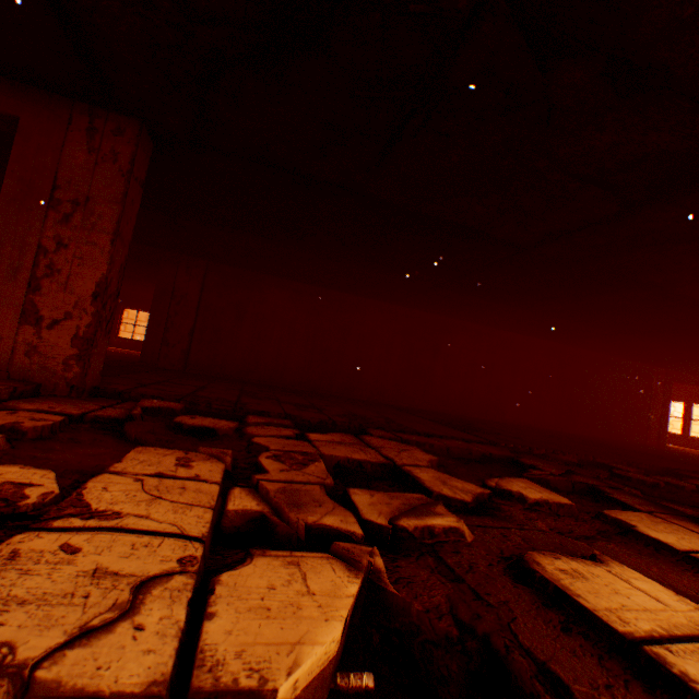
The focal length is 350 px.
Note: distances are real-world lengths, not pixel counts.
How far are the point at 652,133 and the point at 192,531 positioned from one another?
12.7ft

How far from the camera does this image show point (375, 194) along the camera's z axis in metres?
4.12

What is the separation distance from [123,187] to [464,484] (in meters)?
3.99

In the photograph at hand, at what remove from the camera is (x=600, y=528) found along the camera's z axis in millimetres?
2137

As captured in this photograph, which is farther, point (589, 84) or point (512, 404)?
point (512, 404)

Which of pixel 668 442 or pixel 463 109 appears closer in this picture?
pixel 463 109

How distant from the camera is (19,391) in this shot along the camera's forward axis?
9.36 feet

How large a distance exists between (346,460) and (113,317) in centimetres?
290

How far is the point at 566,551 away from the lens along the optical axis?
5.44ft

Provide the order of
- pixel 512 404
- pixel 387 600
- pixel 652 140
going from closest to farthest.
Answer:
pixel 387 600, pixel 652 140, pixel 512 404

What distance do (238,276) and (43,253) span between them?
5313mm

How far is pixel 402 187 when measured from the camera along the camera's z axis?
3.85m

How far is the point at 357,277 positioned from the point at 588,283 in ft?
13.6

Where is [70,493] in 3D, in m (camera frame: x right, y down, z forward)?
(-1.27, 0.66, 1.59)

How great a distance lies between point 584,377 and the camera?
11.1 m

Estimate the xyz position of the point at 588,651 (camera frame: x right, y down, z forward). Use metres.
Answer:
(0.66, 0.84, 0.97)

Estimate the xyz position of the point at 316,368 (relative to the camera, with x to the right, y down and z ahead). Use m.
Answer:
(-0.85, 0.49, 8.88)

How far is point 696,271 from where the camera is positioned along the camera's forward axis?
473cm

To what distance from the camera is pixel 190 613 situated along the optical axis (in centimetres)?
86

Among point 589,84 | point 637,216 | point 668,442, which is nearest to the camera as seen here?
point 589,84

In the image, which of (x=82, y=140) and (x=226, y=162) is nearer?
(x=82, y=140)

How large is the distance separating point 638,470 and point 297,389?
659cm

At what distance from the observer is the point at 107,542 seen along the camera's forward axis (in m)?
1.03
